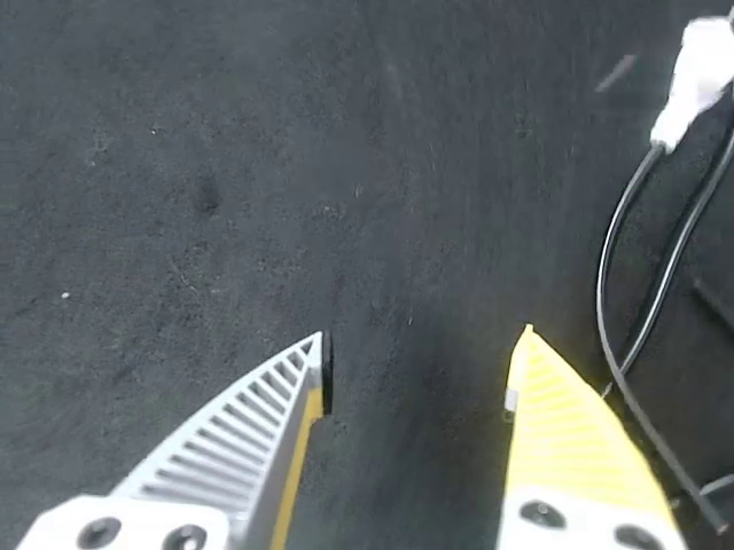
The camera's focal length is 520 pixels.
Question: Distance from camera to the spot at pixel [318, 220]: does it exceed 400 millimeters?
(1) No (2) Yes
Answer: (1)

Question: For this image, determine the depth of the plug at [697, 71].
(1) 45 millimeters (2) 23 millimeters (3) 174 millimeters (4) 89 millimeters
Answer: (3)

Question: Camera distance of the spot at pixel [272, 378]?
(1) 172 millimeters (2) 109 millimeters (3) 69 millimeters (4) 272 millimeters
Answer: (2)

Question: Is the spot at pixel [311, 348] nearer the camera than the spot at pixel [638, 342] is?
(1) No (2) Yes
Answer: (2)

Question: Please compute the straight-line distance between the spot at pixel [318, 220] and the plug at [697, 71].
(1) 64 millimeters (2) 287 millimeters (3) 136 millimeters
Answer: (3)

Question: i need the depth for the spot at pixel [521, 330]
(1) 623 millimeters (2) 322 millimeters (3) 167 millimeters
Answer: (3)

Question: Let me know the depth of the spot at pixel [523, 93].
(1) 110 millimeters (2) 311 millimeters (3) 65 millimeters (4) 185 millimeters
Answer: (4)

